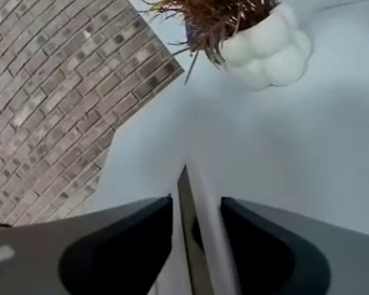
the point at (170, 100) vs the point at (250, 182) depth delta: 0.36 metres
the point at (51, 147) depth value: 0.81 metres
lens-to-point at (56, 108) distance: 0.75 metres
